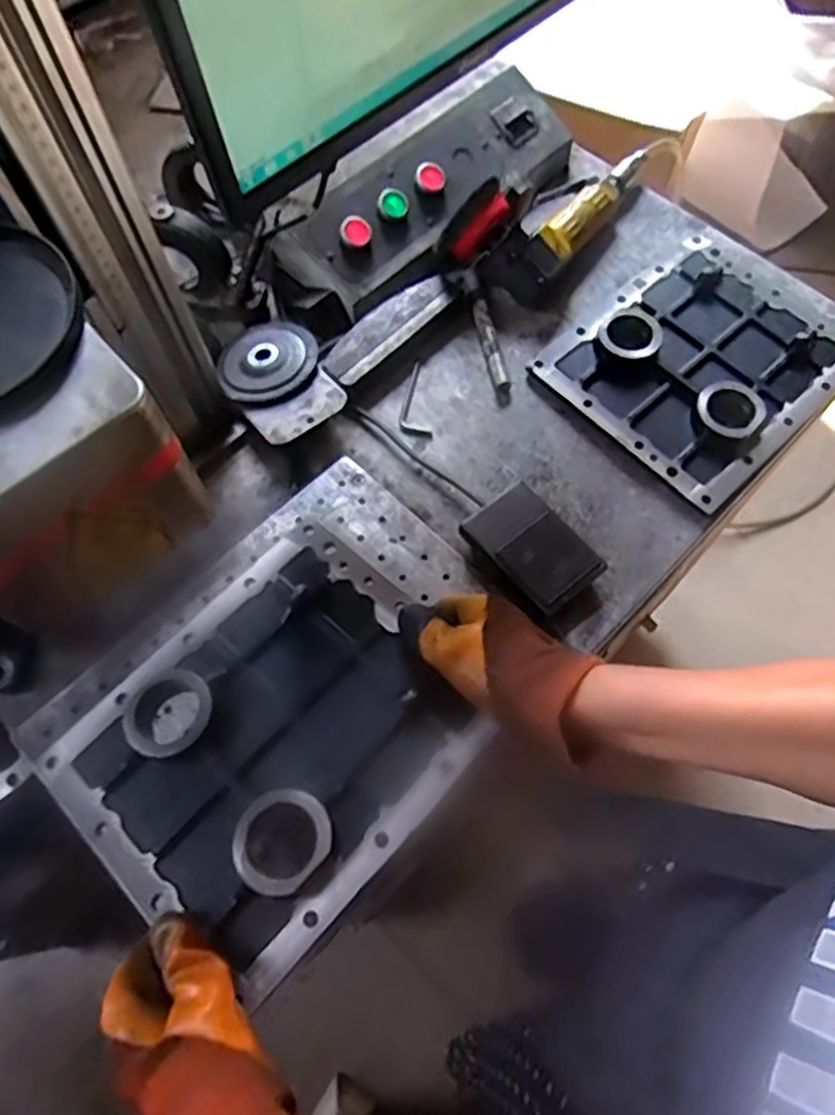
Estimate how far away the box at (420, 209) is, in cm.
70.7
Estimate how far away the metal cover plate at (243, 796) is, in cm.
45.6
